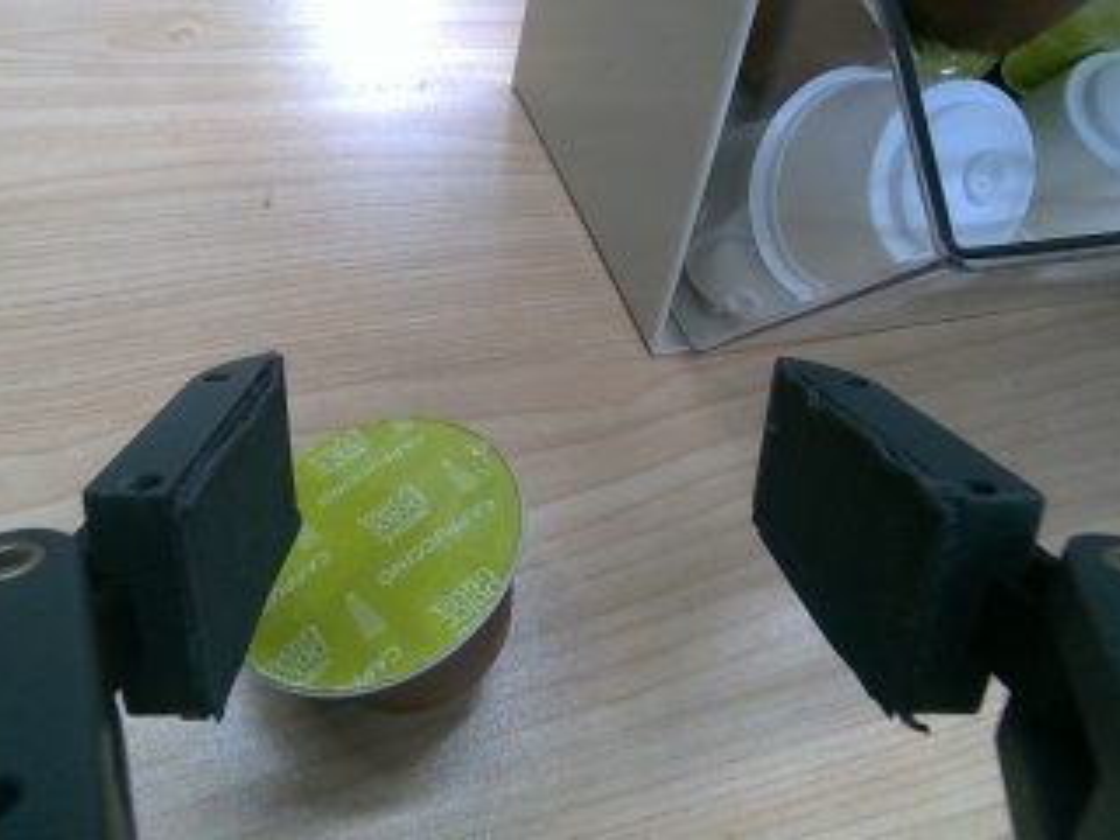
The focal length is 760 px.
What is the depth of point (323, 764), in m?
0.136
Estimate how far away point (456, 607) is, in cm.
11.7
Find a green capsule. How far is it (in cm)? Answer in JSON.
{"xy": [390, 558], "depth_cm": 11.0}
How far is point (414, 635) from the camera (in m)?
0.115
